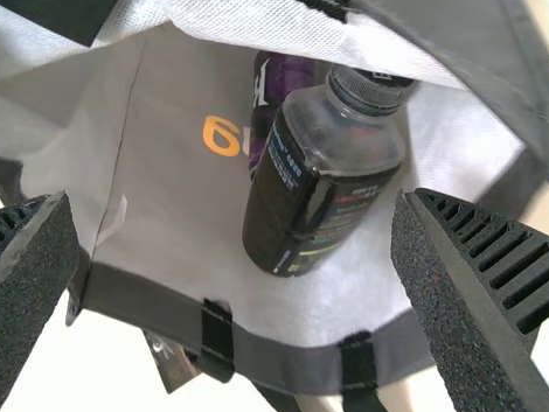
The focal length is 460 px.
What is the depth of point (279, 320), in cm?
31.0
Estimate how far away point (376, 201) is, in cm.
28.2
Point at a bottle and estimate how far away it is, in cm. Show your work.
Pixel: (319, 188)
Edges: (263, 147), (380, 192)
Apparent span = √((380 - 263)² + (192 - 147)²) = 125 px
Physical span ≈ 7.2 cm
Depth = focal length × physical span / apparent span = 460 × 7.2 / 125 = 26.5 cm
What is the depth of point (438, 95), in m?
0.207
